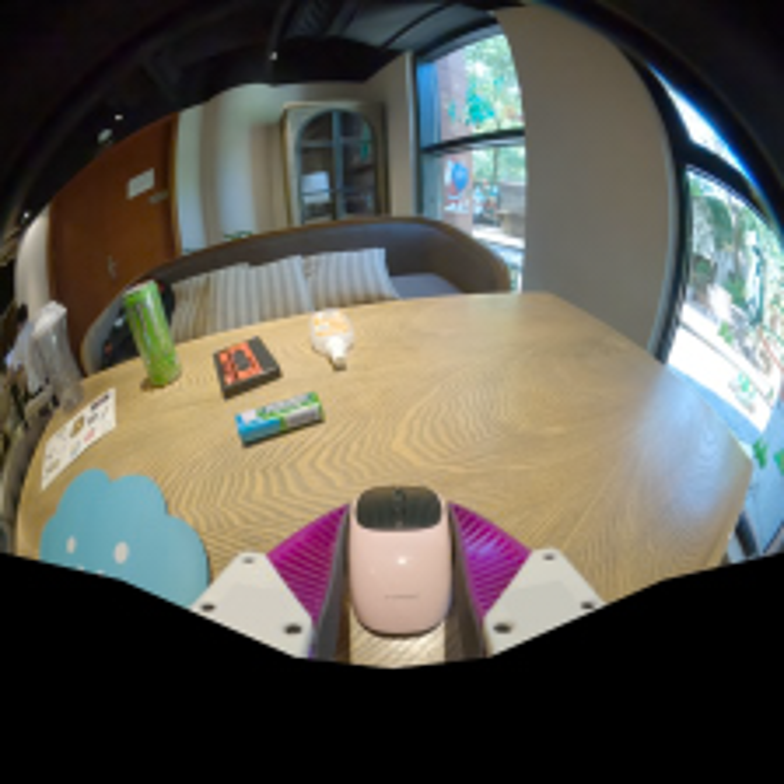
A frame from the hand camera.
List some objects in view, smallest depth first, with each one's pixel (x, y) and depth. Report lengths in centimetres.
1. green cylindrical can: [145, 309]; 29.3 cm
2. black red box: [246, 365]; 35.5 cm
3. clear plastic bottle: [330, 330]; 40.7 cm
4. striped cushion: [246, 295]; 104.1 cm
5. striped cushion: [190, 295]; 110.1 cm
6. striped cushion: [334, 278]; 112.6 cm
7. brown sofa: [425, 257]; 136.3 cm
8. glass door cabinet: [334, 152]; 183.5 cm

